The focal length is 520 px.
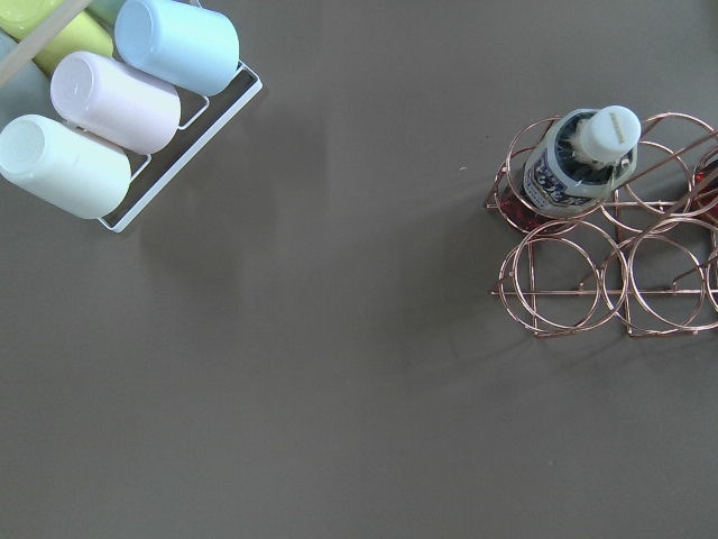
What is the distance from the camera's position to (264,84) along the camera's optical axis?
574 millimetres

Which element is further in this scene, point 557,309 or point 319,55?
point 319,55

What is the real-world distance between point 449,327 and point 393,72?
28.0cm

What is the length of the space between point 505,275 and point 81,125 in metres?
0.40

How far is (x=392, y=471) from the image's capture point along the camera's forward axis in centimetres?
49.1

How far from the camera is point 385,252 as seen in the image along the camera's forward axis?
0.53 meters

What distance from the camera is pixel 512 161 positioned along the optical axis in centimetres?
53.5

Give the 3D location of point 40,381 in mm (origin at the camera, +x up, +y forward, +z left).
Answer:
(-111, 533, 326)

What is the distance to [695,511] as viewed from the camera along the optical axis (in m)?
0.47

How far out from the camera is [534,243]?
0.52m

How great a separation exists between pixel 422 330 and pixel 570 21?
0.37 m

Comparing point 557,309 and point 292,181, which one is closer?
point 557,309

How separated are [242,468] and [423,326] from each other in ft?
0.73

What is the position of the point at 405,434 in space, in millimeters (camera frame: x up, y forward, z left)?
(-153, 496, -44)

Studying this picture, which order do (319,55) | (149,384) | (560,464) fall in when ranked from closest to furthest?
(560,464) < (149,384) < (319,55)

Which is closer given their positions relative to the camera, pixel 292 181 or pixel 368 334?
pixel 368 334

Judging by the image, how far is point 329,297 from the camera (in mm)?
526

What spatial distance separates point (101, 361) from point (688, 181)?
1.934 feet

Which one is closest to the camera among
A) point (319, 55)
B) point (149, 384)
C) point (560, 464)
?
point (560, 464)

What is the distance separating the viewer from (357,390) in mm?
507

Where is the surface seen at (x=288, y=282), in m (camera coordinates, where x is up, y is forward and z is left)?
(-0.010, 0.532, 0.072)

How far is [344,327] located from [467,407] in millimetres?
140

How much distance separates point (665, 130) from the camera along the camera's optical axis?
0.53m
